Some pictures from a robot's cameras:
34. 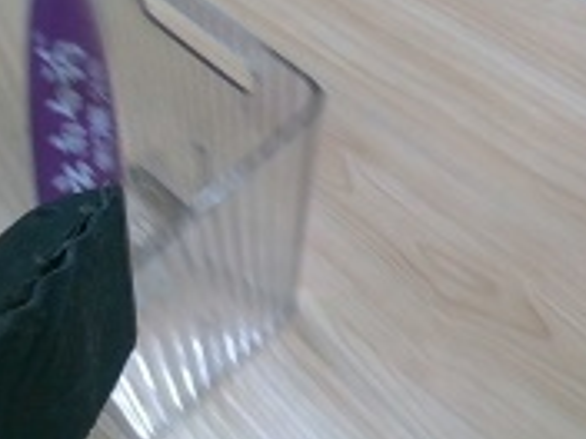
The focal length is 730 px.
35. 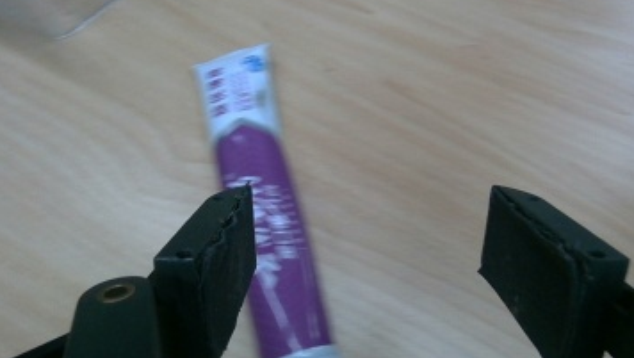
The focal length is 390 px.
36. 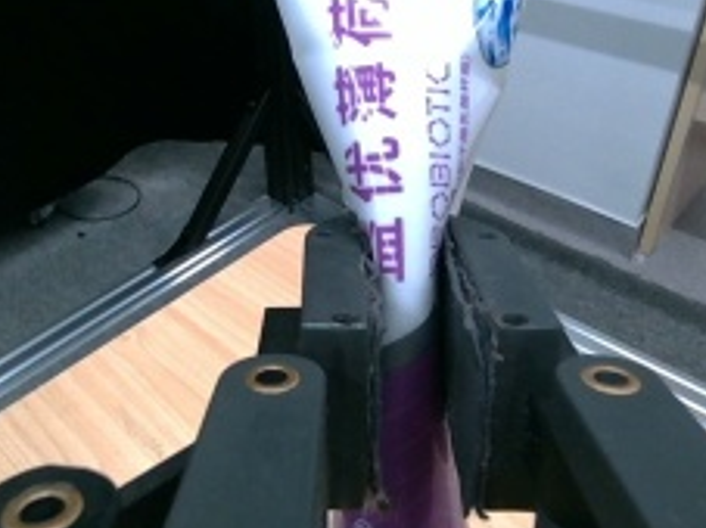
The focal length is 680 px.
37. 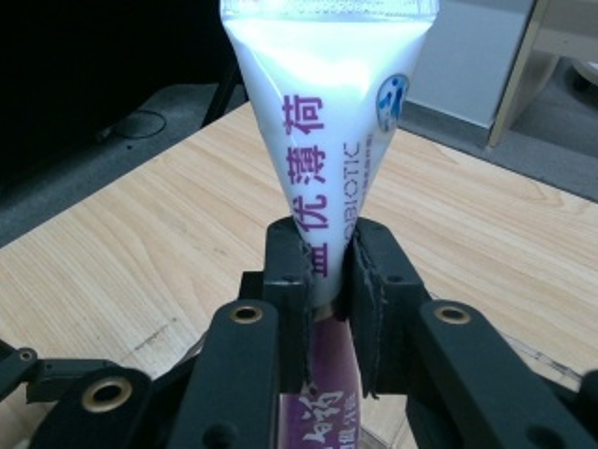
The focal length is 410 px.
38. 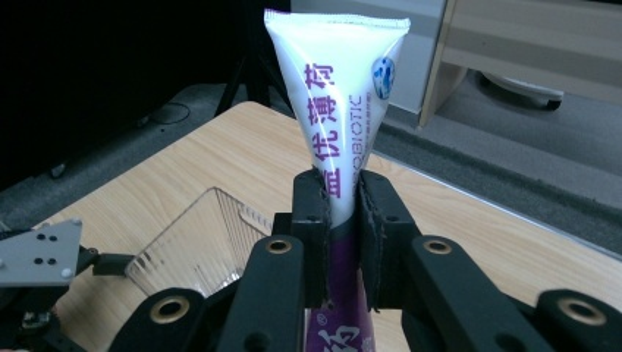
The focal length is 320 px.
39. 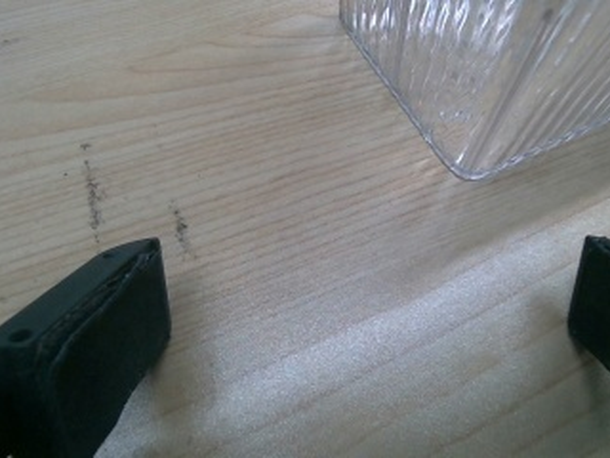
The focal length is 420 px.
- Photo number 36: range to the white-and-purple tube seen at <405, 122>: 8.5 cm
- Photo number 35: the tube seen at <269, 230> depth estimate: 16.8 cm
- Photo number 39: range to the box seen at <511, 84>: 9.0 cm
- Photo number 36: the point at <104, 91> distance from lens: 153.8 cm
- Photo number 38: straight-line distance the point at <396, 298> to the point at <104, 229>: 40.6 cm
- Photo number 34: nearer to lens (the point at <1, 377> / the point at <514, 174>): the point at <1, 377>
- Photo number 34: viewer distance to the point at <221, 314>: 22.2 cm
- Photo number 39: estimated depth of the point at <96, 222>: 11.8 cm
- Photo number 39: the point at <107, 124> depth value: 13.4 cm
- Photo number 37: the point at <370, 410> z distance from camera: 20.4 cm
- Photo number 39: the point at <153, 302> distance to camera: 8.2 cm
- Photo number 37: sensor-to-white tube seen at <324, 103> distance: 7.7 cm
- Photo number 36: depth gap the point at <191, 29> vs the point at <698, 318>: 34.9 cm
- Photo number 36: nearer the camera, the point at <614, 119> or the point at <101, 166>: the point at <614, 119>
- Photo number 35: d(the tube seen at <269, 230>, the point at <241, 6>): 17.4 cm
